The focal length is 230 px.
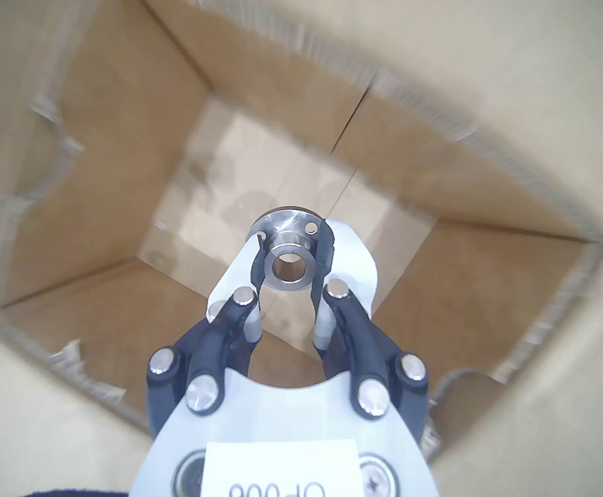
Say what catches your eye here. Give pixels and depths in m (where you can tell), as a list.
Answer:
- shiny metal flange [288, 261]
- box [235, 151]: 0.246 m

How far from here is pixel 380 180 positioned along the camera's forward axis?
22.6cm

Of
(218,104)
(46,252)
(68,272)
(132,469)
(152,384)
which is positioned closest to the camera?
(152,384)

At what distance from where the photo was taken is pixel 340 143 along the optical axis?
0.19 m

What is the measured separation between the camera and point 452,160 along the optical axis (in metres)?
0.12

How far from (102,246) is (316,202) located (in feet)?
0.70

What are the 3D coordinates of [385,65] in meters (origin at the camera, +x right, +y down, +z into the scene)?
(0.037, -0.069, 0.085)

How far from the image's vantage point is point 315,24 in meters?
0.09

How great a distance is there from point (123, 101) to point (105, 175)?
5.7 centimetres

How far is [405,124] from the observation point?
0.11m

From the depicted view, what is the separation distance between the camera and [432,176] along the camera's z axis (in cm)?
14.8

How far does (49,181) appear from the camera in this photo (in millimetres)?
131

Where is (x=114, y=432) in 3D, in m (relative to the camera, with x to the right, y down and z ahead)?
(-0.104, 0.113, 0.120)

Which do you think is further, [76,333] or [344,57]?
[76,333]

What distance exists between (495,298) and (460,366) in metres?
0.05

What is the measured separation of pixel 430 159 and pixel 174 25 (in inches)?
6.91

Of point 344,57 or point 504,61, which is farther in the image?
point 344,57

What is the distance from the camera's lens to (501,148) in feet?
0.29
